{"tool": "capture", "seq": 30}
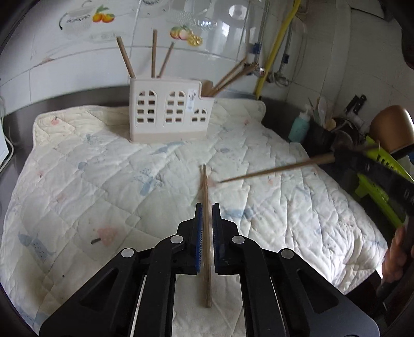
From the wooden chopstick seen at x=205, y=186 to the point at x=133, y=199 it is 11 centimeters.
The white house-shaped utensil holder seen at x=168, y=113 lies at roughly 32 centimeters from the camera.
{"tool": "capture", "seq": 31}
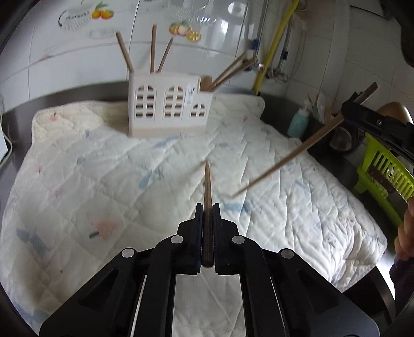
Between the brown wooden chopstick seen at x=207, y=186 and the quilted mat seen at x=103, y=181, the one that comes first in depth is the brown wooden chopstick.
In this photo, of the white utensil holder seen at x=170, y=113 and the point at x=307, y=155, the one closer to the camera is the white utensil holder seen at x=170, y=113.
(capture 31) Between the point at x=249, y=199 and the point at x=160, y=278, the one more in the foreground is the point at x=160, y=278.
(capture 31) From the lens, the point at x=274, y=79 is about 51 centimeters away.
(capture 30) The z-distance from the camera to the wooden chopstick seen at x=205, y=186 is 25 centimeters.
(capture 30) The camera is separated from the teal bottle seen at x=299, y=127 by 52 centimeters.
